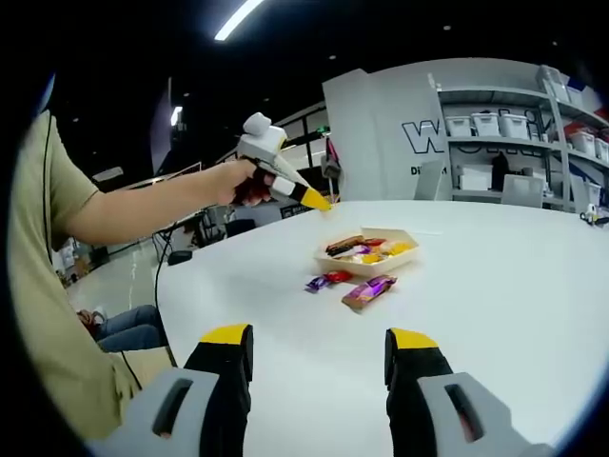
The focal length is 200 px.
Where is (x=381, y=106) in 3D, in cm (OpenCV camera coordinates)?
(90.3, -183.9, 225.7)

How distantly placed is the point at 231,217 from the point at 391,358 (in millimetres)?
3322

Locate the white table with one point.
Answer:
(495, 287)

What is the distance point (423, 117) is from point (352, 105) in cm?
104.8

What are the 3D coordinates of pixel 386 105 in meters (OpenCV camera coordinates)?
(0.976, -1.840, 2.214)

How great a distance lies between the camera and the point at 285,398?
132 mm

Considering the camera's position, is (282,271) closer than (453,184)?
Yes

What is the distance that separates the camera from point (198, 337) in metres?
0.217

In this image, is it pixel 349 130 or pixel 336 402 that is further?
pixel 349 130

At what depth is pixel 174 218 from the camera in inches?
10.48

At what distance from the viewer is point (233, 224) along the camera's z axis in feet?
8.775

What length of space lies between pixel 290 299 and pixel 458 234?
1.474 feet

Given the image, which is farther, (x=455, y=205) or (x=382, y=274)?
(x=455, y=205)

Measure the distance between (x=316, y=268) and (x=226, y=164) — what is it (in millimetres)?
257

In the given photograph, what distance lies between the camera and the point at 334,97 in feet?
8.273

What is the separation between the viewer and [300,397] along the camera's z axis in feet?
0.436

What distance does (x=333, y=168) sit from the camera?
269.0 cm

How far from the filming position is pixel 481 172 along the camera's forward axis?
1529 millimetres
